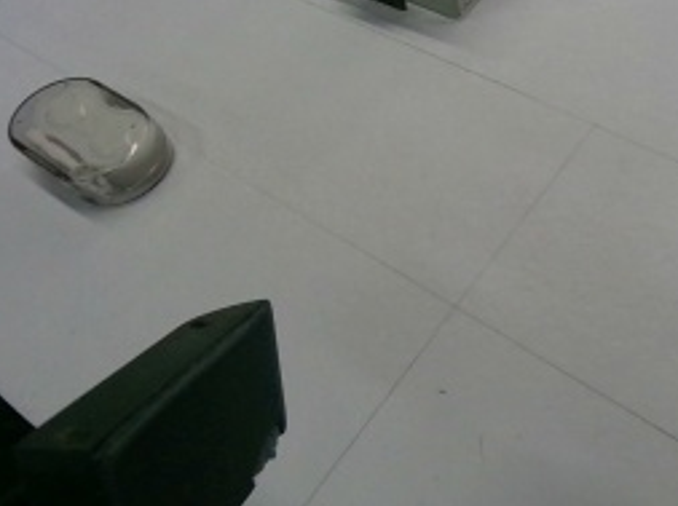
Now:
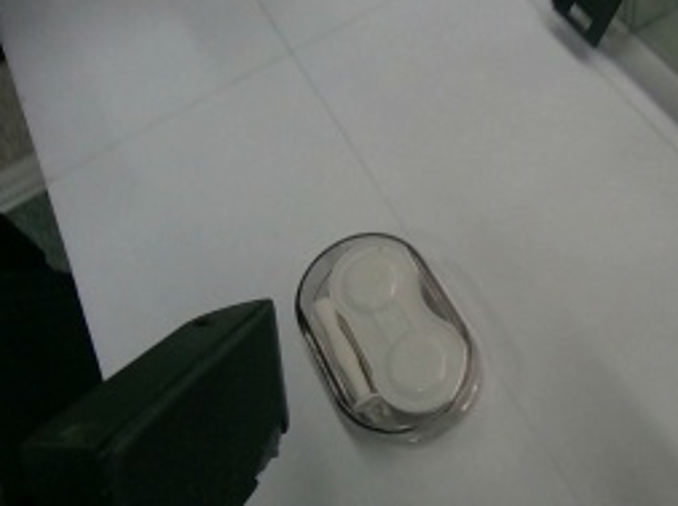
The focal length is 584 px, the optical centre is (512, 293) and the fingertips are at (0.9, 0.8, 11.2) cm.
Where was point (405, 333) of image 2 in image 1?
[98, 126]
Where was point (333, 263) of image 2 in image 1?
[34, 107]
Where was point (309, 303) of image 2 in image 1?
[22, 134]
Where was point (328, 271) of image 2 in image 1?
[32, 112]
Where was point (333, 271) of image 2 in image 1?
[36, 111]
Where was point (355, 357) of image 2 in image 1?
[65, 151]
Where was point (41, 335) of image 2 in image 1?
out of view
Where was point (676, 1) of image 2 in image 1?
out of view
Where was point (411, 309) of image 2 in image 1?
[100, 113]
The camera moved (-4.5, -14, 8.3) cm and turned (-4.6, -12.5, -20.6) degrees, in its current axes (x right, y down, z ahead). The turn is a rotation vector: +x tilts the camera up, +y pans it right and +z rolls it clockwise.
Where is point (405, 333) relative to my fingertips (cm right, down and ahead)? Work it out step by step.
Match in image 1: (98, 126)
Lens distortion: small
Corrected for the turn = (98, 126) rotated by (4.6, 12.5, 20.6) degrees = (337, -9)
Disparity in y = -9 - 333 = -342 px
Pixels from centre = -9 - 293 = -302 px
Depth = (focal length * move down - pixels from centre * move ahead) / disparity = (584 * (-14) - (-302) * 8.3) / (-342) = (-8176 - (-2506.6)) / (-342) = -5669.4 / (-342) = 16.6 cm
Right of the camera = (x - centre x) * depth / focal length = (405 - 512) * 16.6 / 584 = -3.0 cm
Down from the camera = (y - centre y) * depth / focal length = (333 - 293) * 16.6 / 584 = 1.1 cm
Offset = (right, down, depth) - fingertips = (-3.0, 1.1, 16.6) - (0.9, 0.8, 11.2) = (-3.9, 0.3, 5.4) cm
Between the fingers? no
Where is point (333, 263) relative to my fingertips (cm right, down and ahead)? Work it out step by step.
Match in image 1: (34, 107)
Lens distortion: small
Corrected for the turn = (34, 107) rotated by (4.6, 12.5, 20.6) degrees = (292, -42)
Disparity in y = -42 - 263 = -305 px
Pixels from centre = -42 - 293 = -335 px
Depth = (focal length * move down - pixels from centre * move ahead) / disparity = (584 * (-14) - (-335) * 8.3) / (-305) = (-8176 - (-2780.5)) / (-305) = -5395.5 / (-305) = 17.7 cm
Right of the camera = (x - centre x) * depth / focal length = (333 - 512) * 17.7 / 584 = -5.4 cm
Down from the camera = (y - centre y) * depth / focal length = (263 - 293) * 17.7 / 584 = -0.9 cm
Offset = (right, down, depth) - fingertips = (-5.4, -0.9, 17.7) - (0.9, 0.8, 11.2) = (-6.3, -1.7, 6.5) cm
Between the fingers? no
